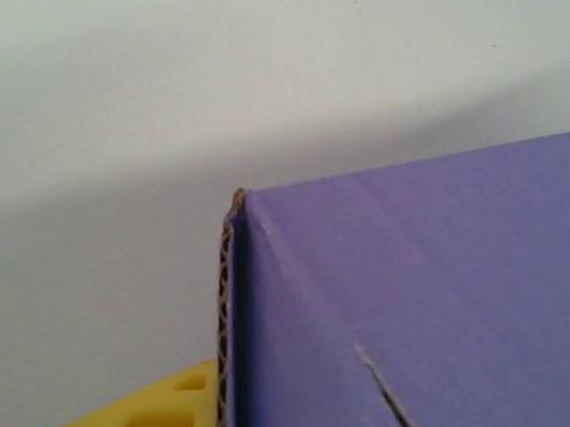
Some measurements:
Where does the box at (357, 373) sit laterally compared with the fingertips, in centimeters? 1.1 to the right
